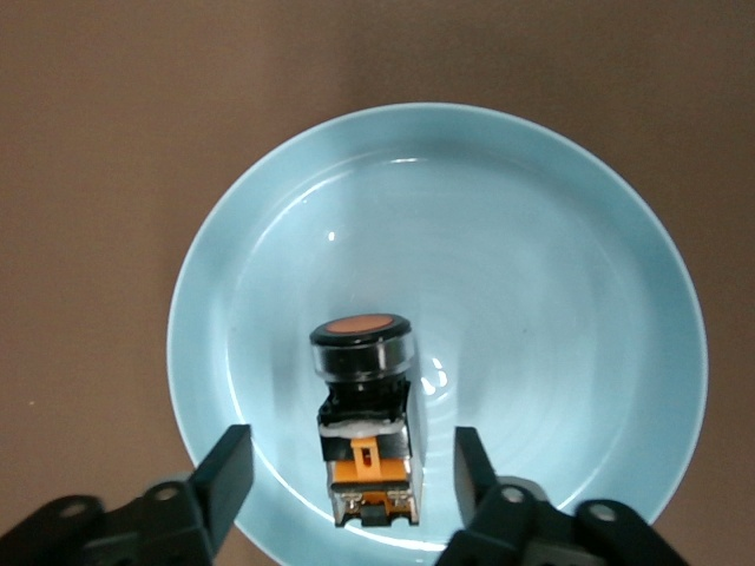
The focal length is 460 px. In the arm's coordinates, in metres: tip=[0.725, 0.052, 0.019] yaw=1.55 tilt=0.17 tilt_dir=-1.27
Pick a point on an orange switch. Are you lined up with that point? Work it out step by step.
Orange switch: at (363, 412)
Going straight down, the gripper lands at: (352, 460)
Offset right in the image ~ 0.009 m
Offset up in the image ~ 0.027 m
Image right, in the arm's axes = (cos(yaw), sin(yaw)) = (cos(1.55), sin(1.55)) = (0.021, 1.000)
Image up, in the arm's axes = (-sin(yaw), cos(yaw)) = (-1.000, 0.021)
Move = offset right * image right + offset up * image up = 0.009 * (0.021, 1.000) + 0.027 * (-1.000, 0.021) = (-0.027, 0.010) m
Goal = tip + move = (0.725, 0.052) + (-0.027, 0.010) = (0.698, 0.062) m
Length of the move = sqrt((-0.027)**2 + 0.010**2) = 0.029 m
Lined up (within 0.02 m)? 0.029 >= 0.02, so no
